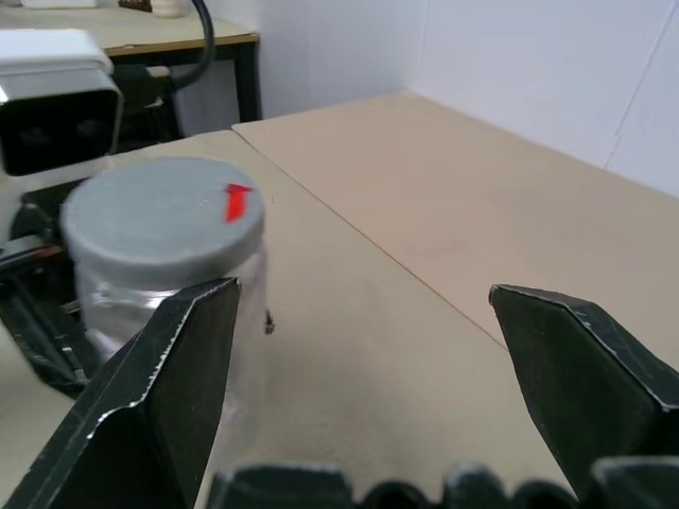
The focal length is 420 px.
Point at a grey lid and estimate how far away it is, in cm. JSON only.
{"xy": [144, 225], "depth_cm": 10.5}
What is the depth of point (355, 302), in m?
0.337
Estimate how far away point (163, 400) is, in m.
0.060
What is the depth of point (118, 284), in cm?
9.9
